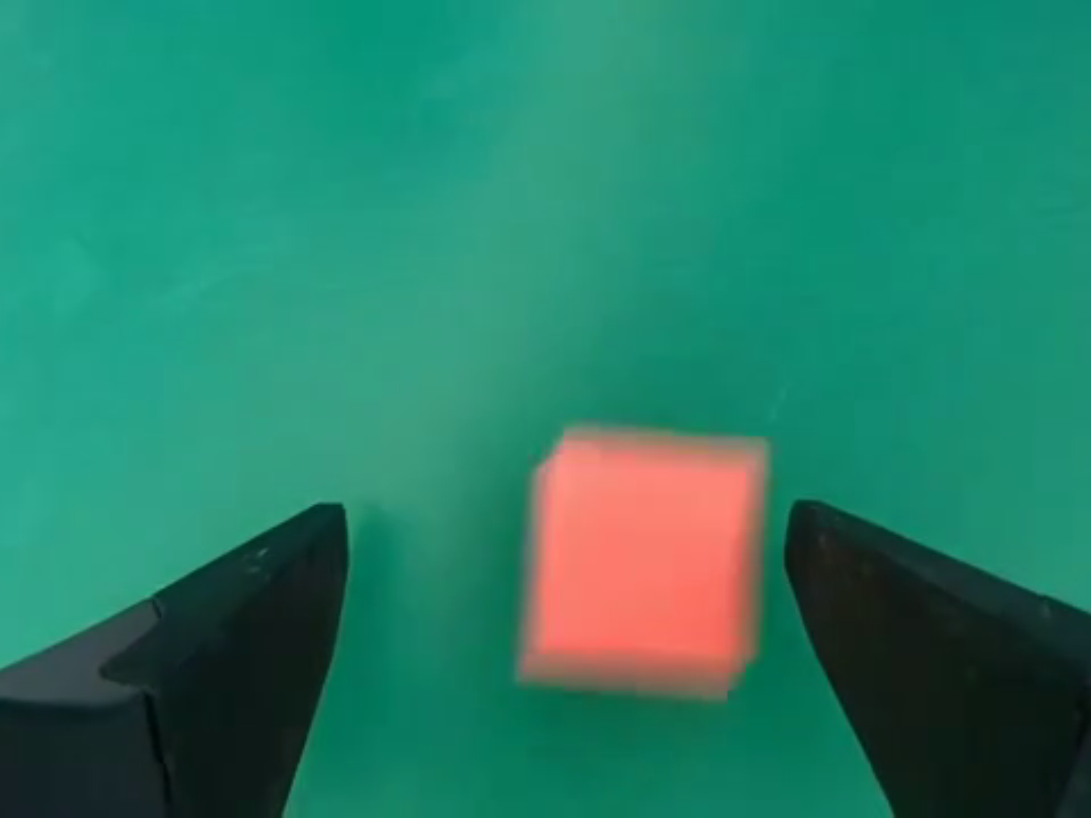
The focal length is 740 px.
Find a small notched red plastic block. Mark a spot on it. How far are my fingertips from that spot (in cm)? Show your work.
Where the fingertips would meet: at (565, 545), depth ≈ 11.0 cm
Small notched red plastic block: at (651, 498), depth ≈ 10.4 cm
Forward = object depth - fingertip depth = 10.4 - 11.0 = -0.6 cm
Right of the fingertips ≈ 1.2 cm
Down from the fingertips ≈ -0.7 cm
Total distance = sqrt(forward^2 + right^2 + down^2) = sqrt((-0.6)^2 + 1.2^2 + (-0.7)^2) = 1.5 cm
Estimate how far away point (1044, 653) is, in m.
0.062
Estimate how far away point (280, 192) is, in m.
0.131
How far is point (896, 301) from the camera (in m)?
0.125
